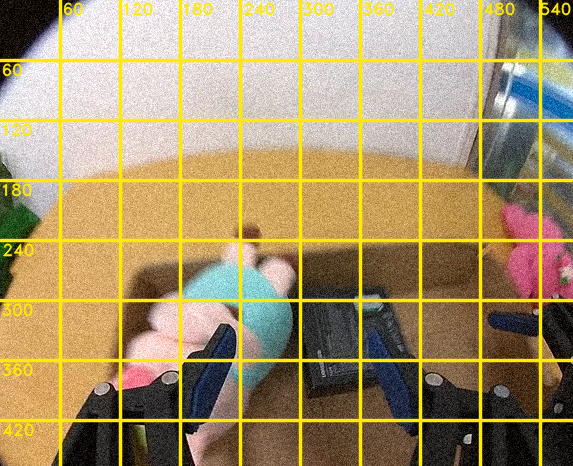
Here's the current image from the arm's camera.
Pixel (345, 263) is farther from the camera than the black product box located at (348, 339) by 5 cm.
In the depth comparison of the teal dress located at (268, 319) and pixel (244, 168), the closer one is the teal dress located at (268, 319).
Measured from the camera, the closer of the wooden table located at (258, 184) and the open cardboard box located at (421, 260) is the open cardboard box.
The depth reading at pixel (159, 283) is 23 cm.
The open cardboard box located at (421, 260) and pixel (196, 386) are 28 cm apart.
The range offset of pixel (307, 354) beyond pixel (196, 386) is 12 cm.
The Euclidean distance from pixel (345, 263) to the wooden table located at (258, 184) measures 30 cm.
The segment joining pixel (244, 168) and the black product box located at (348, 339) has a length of 45 cm.
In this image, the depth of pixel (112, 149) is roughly 59 cm.
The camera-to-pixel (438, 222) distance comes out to 43 cm.
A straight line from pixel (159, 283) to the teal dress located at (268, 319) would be 13 cm long.
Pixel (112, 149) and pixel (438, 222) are 87 cm apart.
